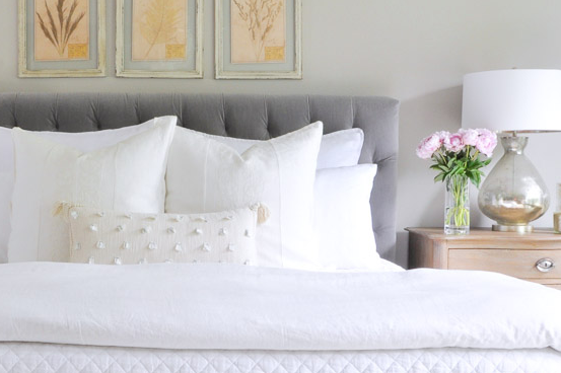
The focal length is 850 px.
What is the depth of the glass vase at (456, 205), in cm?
325.8
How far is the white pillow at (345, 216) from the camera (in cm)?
298.0
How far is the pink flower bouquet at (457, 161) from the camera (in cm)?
320.7
